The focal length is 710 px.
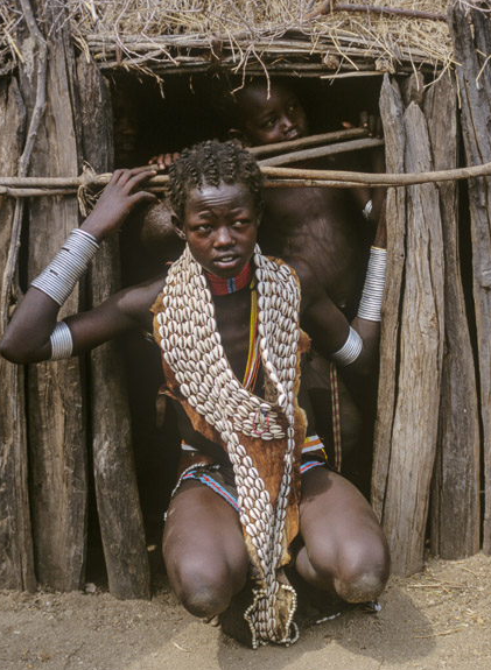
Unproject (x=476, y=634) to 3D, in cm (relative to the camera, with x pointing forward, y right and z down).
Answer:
(257, 83, 108)

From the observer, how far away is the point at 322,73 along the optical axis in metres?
2.99

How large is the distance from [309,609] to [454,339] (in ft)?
4.06

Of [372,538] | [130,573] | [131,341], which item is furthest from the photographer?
[131,341]

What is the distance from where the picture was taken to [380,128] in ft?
9.98

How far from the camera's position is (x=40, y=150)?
9.46 ft

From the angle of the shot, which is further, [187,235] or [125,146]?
[125,146]

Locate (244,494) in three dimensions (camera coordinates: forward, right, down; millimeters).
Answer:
(2560, -4, 574)

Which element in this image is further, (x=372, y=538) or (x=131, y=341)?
(x=131, y=341)

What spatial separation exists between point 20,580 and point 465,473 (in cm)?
191

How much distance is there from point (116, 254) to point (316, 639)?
1697mm

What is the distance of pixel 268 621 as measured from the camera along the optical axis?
250cm

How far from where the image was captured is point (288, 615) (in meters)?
2.52

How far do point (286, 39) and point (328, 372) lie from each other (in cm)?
143

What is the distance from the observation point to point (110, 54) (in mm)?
2937

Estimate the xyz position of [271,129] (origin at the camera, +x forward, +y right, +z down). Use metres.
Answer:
(3.13, 0.11, -0.90)

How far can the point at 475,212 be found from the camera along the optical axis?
2949 mm

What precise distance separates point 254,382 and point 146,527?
4.77 ft

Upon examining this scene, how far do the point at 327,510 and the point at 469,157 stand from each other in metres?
1.55

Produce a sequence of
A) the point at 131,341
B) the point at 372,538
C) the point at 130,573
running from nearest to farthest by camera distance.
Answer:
the point at 372,538, the point at 130,573, the point at 131,341

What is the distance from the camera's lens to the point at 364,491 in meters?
3.74

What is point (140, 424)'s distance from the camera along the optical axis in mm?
3877

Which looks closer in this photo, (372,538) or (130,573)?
(372,538)
